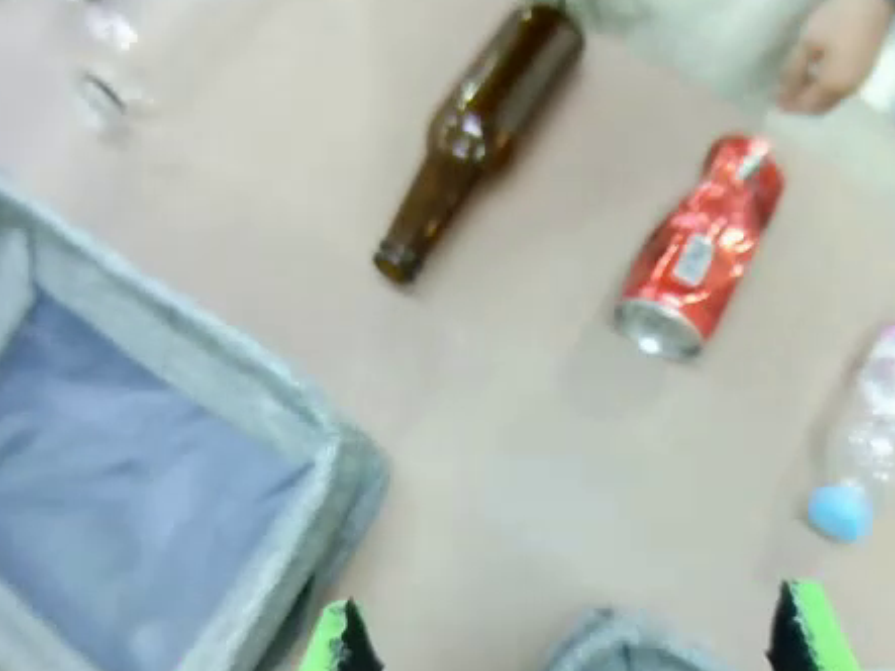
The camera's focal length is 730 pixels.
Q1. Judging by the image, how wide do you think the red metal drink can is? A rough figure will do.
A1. 5 centimetres.

